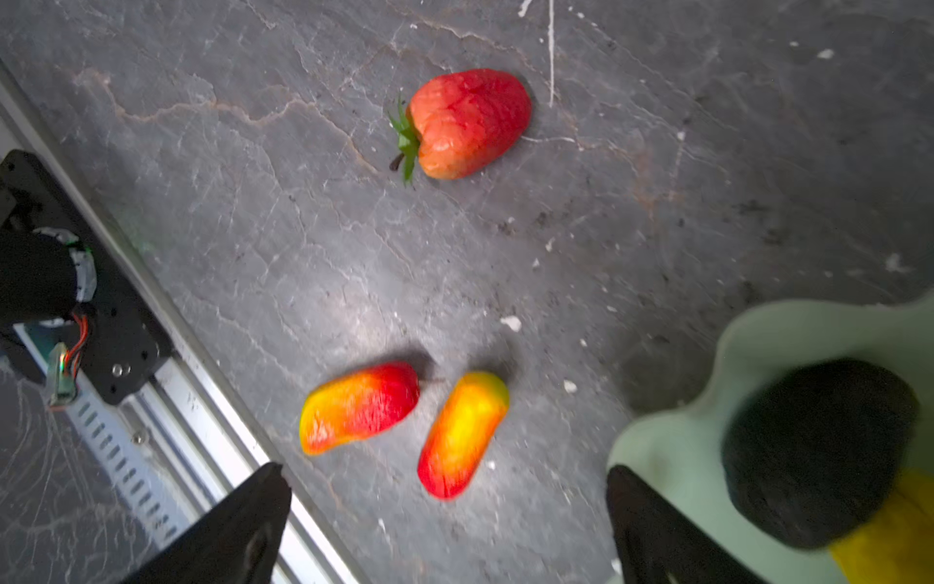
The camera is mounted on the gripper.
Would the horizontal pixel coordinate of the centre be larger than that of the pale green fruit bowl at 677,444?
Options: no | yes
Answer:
no
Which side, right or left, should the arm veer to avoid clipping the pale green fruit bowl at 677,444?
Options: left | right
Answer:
left
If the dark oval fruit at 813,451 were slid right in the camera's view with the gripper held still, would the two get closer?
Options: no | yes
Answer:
no
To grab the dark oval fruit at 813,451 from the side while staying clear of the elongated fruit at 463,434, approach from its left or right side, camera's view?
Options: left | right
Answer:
right
